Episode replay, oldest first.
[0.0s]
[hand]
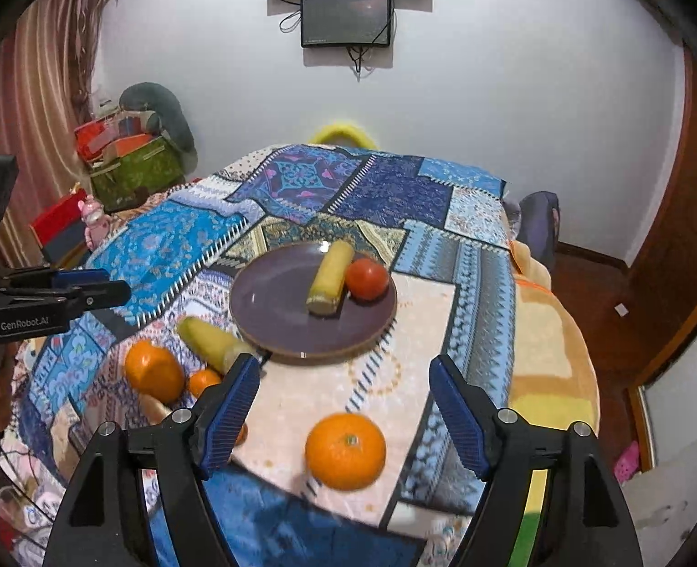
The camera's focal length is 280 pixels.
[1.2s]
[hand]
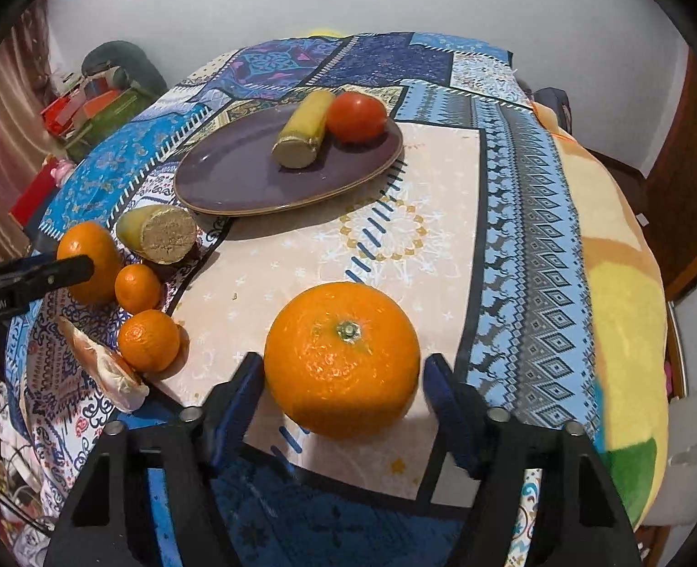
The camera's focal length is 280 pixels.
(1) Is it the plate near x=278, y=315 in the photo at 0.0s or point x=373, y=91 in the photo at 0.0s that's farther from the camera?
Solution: point x=373, y=91 in the photo at 0.0s
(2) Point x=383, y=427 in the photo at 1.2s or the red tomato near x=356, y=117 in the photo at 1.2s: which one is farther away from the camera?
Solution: the red tomato near x=356, y=117 in the photo at 1.2s
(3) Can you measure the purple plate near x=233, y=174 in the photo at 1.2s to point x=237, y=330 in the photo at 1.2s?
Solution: roughly 5.6 inches
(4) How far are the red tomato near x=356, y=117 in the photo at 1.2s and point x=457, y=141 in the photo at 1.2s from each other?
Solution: roughly 3.7 inches
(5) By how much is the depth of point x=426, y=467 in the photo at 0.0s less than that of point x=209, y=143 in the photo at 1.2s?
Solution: 1.3 inches
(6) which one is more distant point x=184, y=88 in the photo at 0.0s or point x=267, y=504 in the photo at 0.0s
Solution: point x=184, y=88 in the photo at 0.0s
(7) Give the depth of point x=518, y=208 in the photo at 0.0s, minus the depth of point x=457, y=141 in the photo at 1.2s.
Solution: 17.1 inches
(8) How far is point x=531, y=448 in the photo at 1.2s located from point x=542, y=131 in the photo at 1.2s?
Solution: roughly 12.2 inches
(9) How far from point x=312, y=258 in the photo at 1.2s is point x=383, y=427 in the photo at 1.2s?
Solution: roughly 3.9 inches
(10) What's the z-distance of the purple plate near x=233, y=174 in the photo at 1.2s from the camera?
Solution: roughly 8.3 inches
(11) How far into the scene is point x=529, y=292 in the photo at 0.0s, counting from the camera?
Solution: roughly 13.4 inches
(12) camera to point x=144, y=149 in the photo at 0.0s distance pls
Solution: roughly 42.5 inches
